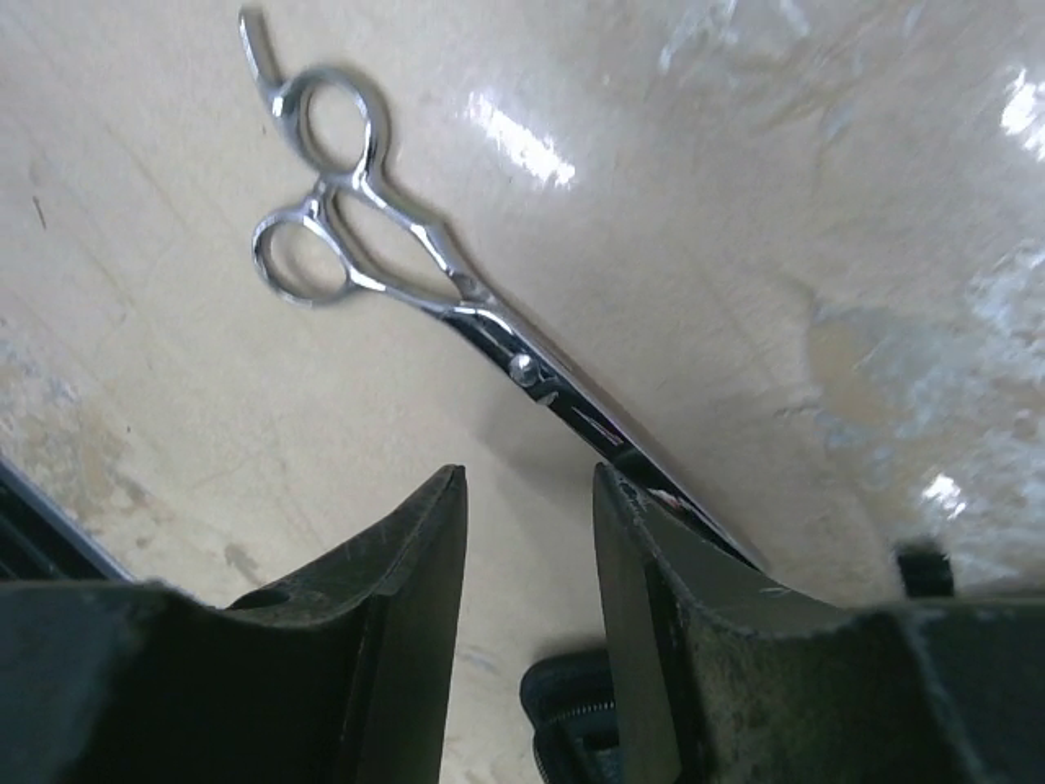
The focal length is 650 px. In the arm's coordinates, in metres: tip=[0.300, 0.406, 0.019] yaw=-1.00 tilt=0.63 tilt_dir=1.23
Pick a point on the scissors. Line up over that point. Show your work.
Scissors: pixel (480, 317)
Going straight down, the gripper lands at: (545, 462)
Error right in the image ≈ -0.016 m
Error up in the image ≈ 0.034 m
Image right, in the arm's axes = (cos(yaw), sin(yaw)) = (cos(-1.00), sin(-1.00)) = (0.540, -0.841)
Image up, in the arm's axes = (-sin(yaw), cos(yaw)) = (0.841, 0.540)
Move = error right × image right + error up × image up = -0.016 × (0.540, -0.841) + 0.034 × (0.841, 0.540) = (0.020, 0.032) m
Goal = tip + move = (0.300, 0.406) + (0.020, 0.032) = (0.320, 0.438) m
Distance to move = √(0.020² + 0.032²) = 0.038 m
Already lined up (within 0.02 m)? 0.038 ≥ 0.02, so no
